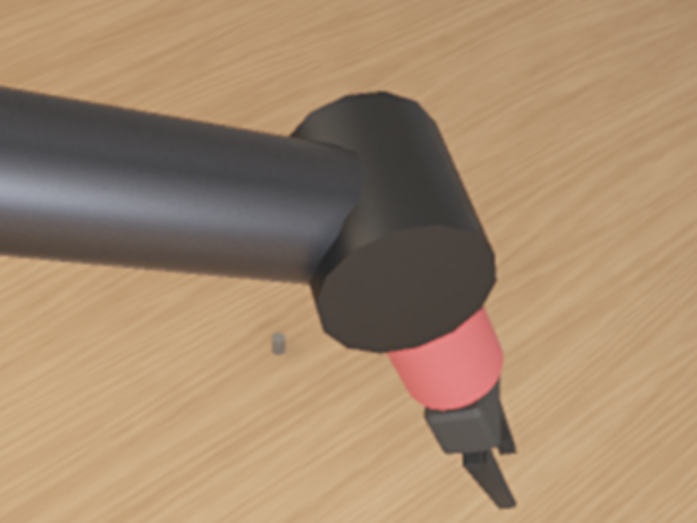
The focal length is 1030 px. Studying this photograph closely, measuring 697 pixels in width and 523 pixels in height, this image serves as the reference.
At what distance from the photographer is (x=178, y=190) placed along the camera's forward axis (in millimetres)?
516

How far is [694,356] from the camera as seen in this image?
1.238 m

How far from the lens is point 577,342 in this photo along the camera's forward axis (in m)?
1.242

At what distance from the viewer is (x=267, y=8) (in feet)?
5.534

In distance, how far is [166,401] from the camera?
3.747 feet

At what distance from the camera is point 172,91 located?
152.5 centimetres
